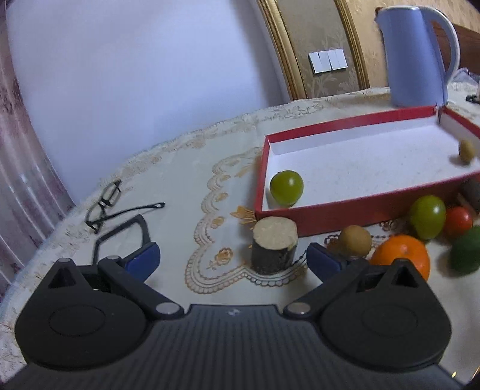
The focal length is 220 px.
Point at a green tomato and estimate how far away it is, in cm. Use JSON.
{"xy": [286, 187], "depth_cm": 21.3}
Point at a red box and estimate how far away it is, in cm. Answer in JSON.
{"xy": [354, 207], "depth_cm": 15.6}
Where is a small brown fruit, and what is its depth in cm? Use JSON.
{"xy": [355, 240], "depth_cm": 13.8}
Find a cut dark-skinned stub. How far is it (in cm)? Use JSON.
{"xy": [274, 244], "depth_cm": 15.2}
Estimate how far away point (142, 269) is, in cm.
11.1
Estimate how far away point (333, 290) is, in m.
0.068
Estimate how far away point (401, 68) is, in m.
0.314
